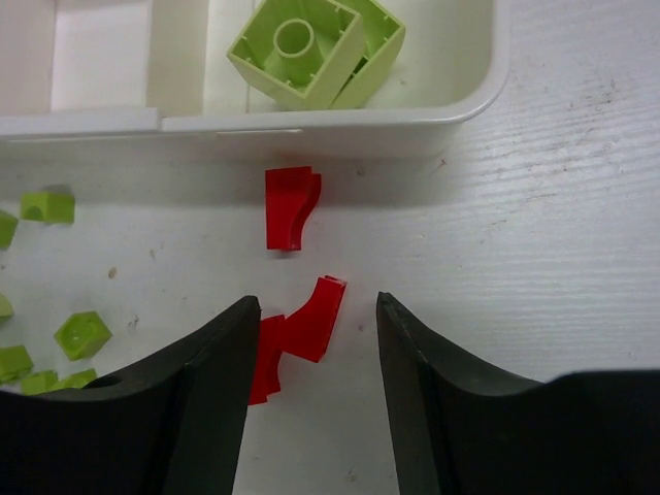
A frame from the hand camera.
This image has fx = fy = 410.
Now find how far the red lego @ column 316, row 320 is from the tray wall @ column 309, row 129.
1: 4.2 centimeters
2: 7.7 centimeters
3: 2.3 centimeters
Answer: 2
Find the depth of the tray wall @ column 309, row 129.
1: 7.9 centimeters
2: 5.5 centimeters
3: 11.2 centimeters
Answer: 3
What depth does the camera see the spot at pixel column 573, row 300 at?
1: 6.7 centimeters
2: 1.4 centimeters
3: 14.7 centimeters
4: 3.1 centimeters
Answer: 3
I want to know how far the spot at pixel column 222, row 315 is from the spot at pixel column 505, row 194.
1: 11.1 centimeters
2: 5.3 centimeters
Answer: 1
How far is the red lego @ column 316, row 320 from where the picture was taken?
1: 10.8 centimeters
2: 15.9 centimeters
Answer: 2
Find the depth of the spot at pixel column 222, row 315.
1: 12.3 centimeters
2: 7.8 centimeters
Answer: 1
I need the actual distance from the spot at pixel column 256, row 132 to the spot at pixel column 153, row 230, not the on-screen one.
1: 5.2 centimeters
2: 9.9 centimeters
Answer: 2
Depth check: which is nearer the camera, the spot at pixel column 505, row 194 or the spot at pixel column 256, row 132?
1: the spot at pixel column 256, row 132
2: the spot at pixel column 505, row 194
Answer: 1
